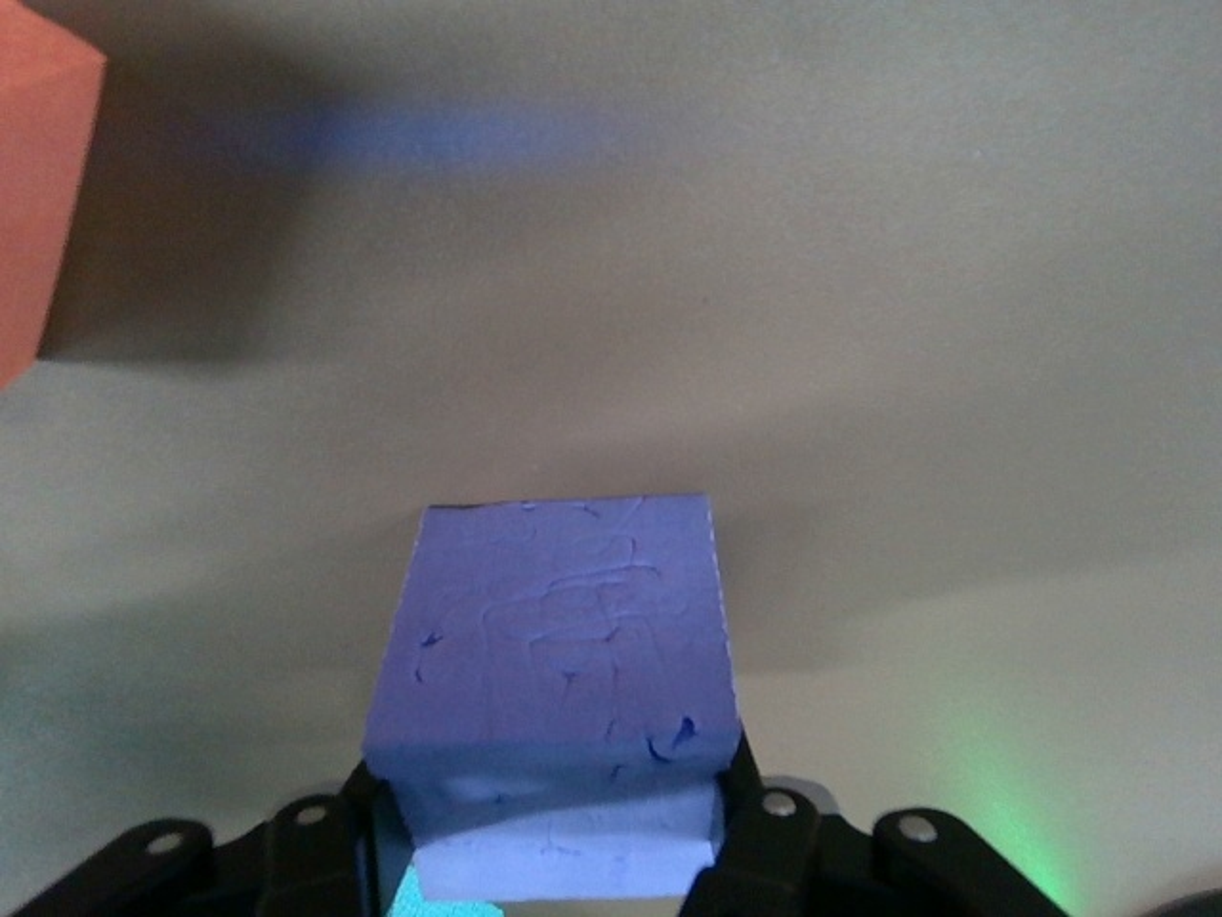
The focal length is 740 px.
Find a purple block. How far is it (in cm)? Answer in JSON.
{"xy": [554, 698], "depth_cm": 12.5}
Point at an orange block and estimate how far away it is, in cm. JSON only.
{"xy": [48, 67], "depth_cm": 10.1}
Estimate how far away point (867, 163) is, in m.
0.120
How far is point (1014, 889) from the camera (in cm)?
9.3
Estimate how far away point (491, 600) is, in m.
0.142
